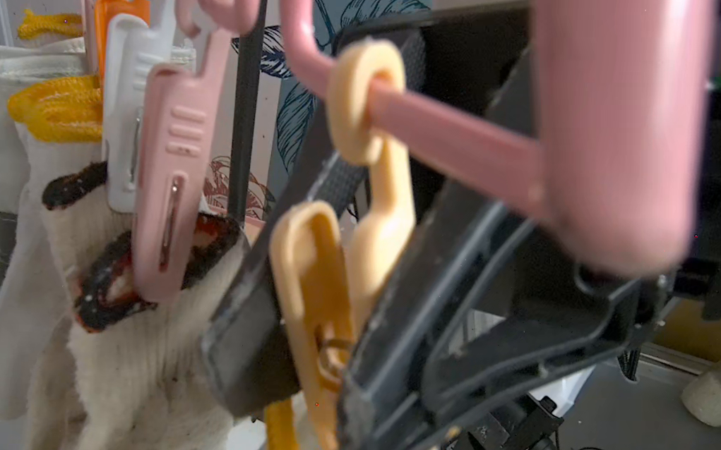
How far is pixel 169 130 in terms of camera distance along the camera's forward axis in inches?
4.18

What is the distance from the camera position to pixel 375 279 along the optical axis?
6.5 cm

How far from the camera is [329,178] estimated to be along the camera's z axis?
0.275 feet

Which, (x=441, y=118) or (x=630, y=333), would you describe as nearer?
(x=441, y=118)

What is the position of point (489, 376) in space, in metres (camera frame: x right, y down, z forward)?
(0.021, 0.023, 0.076)

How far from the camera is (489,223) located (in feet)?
0.219

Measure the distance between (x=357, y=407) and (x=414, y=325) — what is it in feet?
0.041

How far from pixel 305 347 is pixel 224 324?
1.5cm

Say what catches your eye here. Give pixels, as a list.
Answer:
- hanger (615, 63)

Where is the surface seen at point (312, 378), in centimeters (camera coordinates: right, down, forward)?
(-0.8, 2.5, 7.9)

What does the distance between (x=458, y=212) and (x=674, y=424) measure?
0.778 metres

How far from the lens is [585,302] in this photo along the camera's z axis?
0.098 metres

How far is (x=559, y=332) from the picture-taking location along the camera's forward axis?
0.312ft

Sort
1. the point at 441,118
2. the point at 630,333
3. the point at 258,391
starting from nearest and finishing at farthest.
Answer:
the point at 441,118, the point at 258,391, the point at 630,333

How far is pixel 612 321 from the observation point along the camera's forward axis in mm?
106

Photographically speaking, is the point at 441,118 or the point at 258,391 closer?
the point at 441,118

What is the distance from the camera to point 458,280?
0.212 feet
